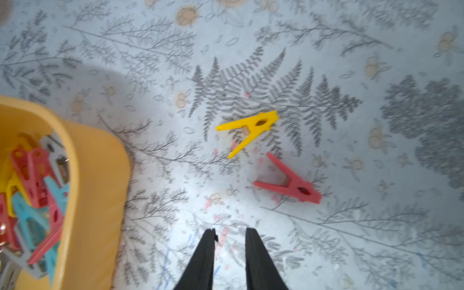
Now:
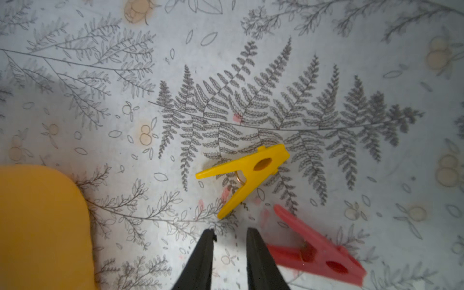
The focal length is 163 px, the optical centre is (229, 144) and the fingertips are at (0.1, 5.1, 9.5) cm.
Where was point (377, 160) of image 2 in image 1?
[334, 129]
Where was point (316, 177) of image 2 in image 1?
[295, 137]
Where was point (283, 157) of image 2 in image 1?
[275, 119]
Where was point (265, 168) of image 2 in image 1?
[263, 125]
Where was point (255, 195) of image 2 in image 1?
[254, 147]
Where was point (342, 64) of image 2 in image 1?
[316, 67]
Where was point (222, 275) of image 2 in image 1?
[226, 203]
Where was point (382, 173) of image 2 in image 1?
[337, 137]
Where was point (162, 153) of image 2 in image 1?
[191, 114]
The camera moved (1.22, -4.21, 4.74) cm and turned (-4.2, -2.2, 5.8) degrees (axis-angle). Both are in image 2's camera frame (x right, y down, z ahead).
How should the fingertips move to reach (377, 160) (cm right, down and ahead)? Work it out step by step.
In image 1: (334, 129)
Lens distortion: small
With the camera's turn undone = (334, 129) rotated by (4.2, 2.2, -5.8) degrees = (342, 105)
Parallax in y = 105 − 160 = -55 px
Pixels from centre = 105 − 144 = -39 px
Depth = (focal length × move down − pixels from centre × move ahead) / parallax = (163 × (-4.21) − (-39) × 4.74) / (-55) = (-686.23 − (-184.86)) / (-55) = -501.37 / (-55) = 9.1 cm
Right of the camera = (x − centre x) × depth / focal length = (377 − 229) × 9.1 / 163 = 8.3 cm
Down from the camera = (y − centre y) × depth / focal length = (160 − 144) × 9.1 / 163 = 0.9 cm
From the fingertips = (right, down, depth) − fingertips = (8.3, 0.9, 9.1) − (0.1, 5.1, 9.5) = (8.2, -4.2, -0.4) cm
Would the fingertips close on that exact spot? no
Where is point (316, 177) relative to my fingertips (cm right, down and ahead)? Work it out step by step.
In image 1: (295, 137)
Lens distortion: small
With the camera's turn undone = (295, 137) rotated by (4.2, 2.2, -5.8) degrees = (301, 118)
Parallax in y = 118 − 177 = -59 px
Pixels from centre = 118 − 144 = -26 px
Depth = (focal length × move down − pixels from centre × move ahead) / parallax = (163 × (-4.21) − (-26) × 4.74) / (-59) = (-686.23 − (-123.24)) / (-59) = -562.99 / (-59) = 9.5 cm
Right of the camera = (x − centre x) × depth / focal length = (316 − 229) × 9.5 / 163 = 5.1 cm
Down from the camera = (y − centre y) × depth / focal length = (177 − 144) × 9.5 / 163 = 1.9 cm
From the fingertips = (right, down, depth) − fingertips = (5.1, 1.9, 9.5) − (0.1, 5.1, 9.5) = (5.0, -3.2, 0.0) cm
Would the fingertips close on that exact spot? no
